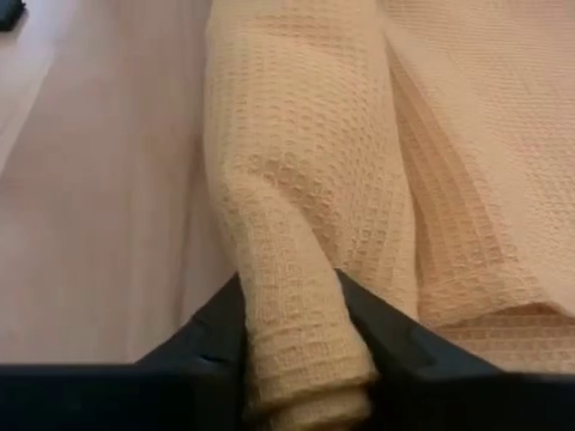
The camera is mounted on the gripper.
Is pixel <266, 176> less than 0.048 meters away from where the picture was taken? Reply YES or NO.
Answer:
NO.
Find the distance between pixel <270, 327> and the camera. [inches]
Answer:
2.9 inches.
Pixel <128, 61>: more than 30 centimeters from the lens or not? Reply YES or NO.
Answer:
NO.
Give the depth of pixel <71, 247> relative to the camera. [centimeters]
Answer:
10.8 centimeters.
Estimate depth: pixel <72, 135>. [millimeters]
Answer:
130 millimeters.
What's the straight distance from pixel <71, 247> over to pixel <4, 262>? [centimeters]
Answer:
1.8 centimeters.
